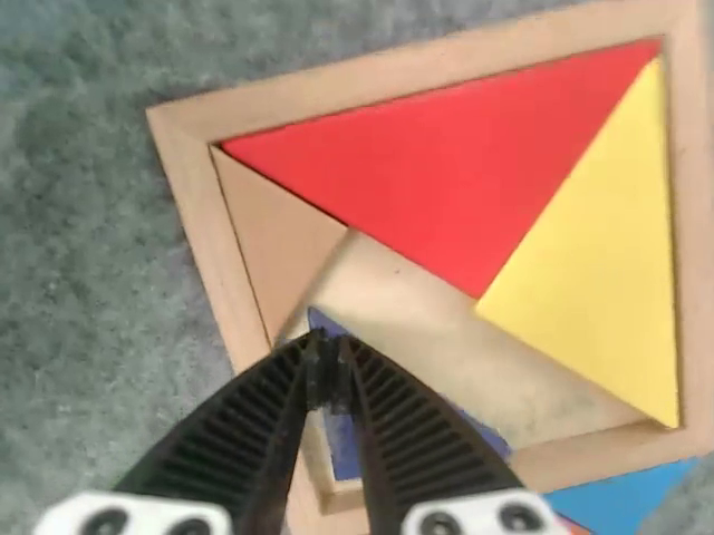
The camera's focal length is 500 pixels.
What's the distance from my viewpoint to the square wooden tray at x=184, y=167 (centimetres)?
11.1 cm, roughly.
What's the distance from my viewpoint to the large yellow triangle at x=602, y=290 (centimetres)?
12.5 cm, roughly.
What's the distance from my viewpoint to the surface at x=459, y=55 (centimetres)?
11.0 cm, roughly.
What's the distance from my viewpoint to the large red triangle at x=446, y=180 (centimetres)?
11.5 cm, roughly.
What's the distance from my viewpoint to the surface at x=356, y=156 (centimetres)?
11.2 cm, roughly.
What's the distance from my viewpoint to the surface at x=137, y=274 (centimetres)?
12.4 cm, roughly.
